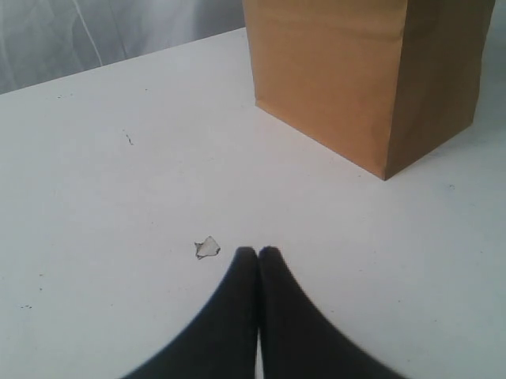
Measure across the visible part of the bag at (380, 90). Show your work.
Physical span ≈ 23.7 cm
Endpoints: (254, 90), (478, 90)
Span in the image = 478 - 254 = 224 px
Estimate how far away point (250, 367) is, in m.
0.061
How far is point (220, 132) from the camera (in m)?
0.467
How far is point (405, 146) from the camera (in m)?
0.351
